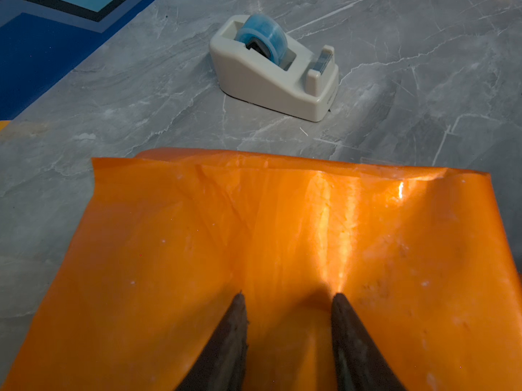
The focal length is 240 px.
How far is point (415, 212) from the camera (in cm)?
11.1
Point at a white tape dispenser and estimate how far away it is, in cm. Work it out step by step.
Pixel: (270, 73)
Edge pixels: (209, 43), (338, 84)
Apparent span = sqrt((338 - 209)^2 + (84 - 43)^2) = 135 px
Actual span ≈ 12.0 cm
Distance = focal length * actual span / apparent span = 240 * 12.0 / 135 = 21.3 cm
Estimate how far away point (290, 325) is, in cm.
9.7
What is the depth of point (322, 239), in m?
0.11
